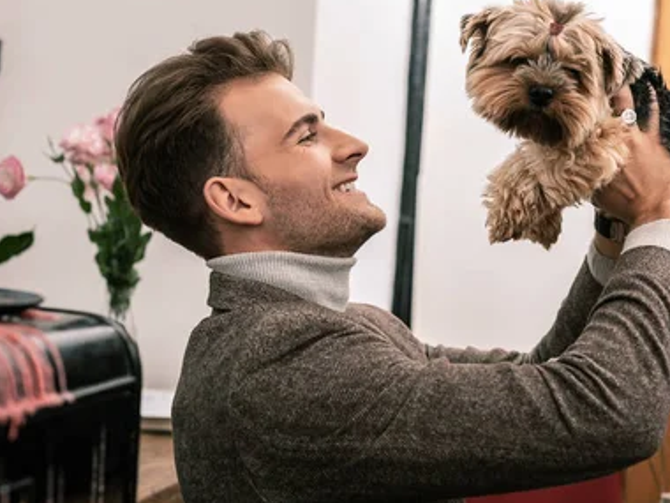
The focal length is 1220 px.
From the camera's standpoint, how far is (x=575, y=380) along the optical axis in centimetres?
122

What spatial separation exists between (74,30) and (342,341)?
1677mm

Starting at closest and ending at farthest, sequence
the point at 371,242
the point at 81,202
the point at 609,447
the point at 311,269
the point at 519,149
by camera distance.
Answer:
the point at 609,447
the point at 311,269
the point at 519,149
the point at 81,202
the point at 371,242

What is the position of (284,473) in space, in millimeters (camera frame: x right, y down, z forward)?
(-53, 237, 1318)

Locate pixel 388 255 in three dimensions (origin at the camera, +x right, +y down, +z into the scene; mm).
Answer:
(141, 9, 3188)

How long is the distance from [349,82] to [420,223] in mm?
599

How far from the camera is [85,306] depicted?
9.25 feet

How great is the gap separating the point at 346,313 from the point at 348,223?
0.38 feet

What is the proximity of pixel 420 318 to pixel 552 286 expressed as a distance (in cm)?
37

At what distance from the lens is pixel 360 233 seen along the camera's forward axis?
1499mm

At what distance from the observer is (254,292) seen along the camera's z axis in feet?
4.70

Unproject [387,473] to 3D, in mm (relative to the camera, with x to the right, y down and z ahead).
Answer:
(54, 230, 1269)

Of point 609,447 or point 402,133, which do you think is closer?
point 609,447

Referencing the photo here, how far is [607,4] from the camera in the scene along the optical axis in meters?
3.16

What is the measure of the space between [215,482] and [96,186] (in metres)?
1.21

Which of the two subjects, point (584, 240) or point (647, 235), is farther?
point (584, 240)

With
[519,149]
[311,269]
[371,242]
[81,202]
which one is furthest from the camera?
[371,242]

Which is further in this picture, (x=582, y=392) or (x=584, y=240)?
(x=584, y=240)

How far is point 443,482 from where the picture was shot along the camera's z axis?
4.14 feet

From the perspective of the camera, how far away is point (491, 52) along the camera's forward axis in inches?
68.8

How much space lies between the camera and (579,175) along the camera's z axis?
158 cm

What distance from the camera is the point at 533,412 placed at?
1.23 meters

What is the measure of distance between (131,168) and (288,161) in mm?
194
